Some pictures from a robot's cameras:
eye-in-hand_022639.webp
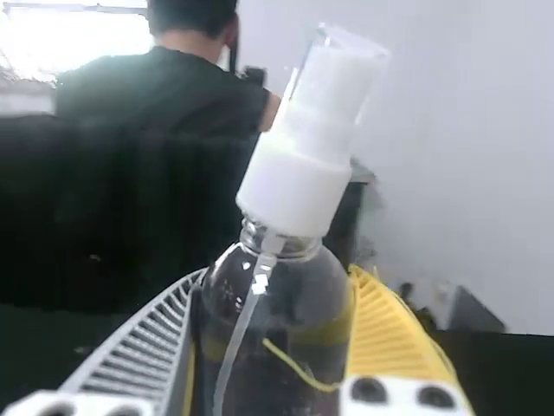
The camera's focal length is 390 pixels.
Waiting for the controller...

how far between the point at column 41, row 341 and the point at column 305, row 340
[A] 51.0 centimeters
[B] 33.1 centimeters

[B]

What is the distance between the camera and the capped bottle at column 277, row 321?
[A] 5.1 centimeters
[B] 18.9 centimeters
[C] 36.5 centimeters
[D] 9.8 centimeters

[D]

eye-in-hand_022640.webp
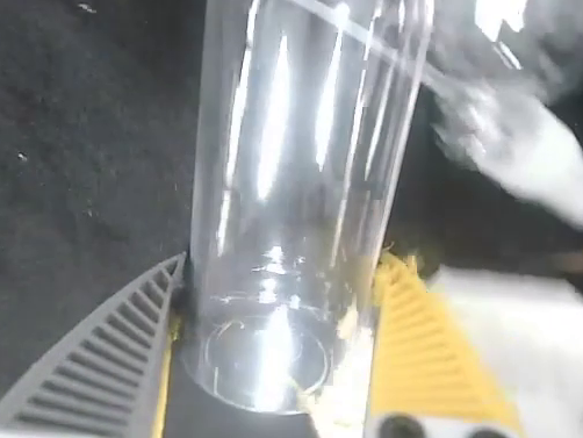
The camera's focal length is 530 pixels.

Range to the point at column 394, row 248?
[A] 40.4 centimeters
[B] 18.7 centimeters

[B]

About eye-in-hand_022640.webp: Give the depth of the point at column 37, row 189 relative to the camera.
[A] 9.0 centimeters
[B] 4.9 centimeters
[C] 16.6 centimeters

[C]

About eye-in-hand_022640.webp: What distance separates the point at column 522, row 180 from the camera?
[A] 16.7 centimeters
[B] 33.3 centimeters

[A]

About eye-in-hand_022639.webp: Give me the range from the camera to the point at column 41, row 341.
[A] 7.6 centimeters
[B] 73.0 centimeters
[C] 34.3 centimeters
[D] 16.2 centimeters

[C]

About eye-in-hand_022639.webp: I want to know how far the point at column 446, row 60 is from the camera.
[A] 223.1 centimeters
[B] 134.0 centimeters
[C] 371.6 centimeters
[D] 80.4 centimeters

[B]

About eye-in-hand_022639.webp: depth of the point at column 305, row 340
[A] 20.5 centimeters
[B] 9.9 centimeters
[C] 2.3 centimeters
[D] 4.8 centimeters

[B]

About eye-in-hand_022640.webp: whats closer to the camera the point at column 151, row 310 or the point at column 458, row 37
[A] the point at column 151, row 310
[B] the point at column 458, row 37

[A]

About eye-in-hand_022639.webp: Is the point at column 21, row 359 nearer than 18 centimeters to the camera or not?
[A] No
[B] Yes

[A]

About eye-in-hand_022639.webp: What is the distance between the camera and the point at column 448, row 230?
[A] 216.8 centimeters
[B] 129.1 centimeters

[B]

